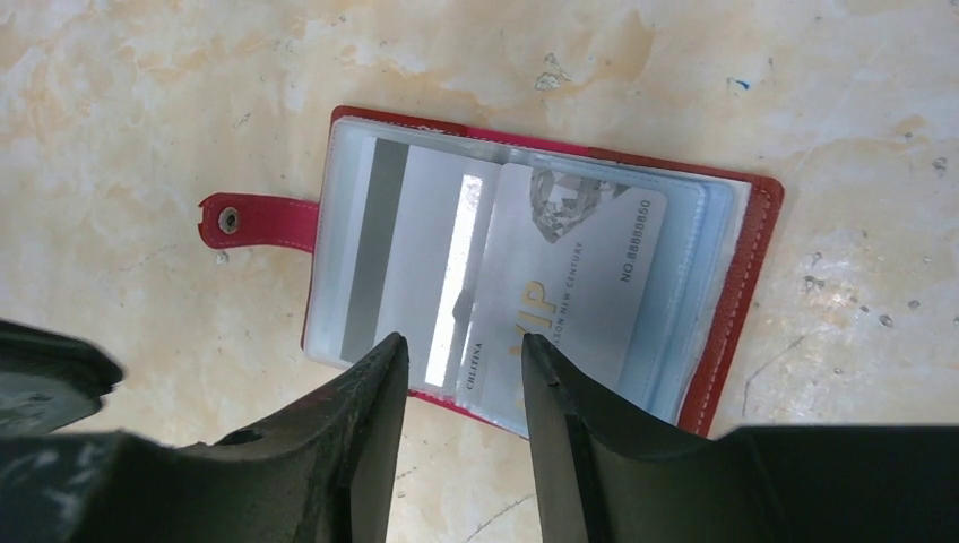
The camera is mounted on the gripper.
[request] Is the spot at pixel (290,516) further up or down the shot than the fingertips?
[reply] down
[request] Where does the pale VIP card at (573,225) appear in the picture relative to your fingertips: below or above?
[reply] above
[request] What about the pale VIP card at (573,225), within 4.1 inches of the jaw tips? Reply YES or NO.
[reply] YES
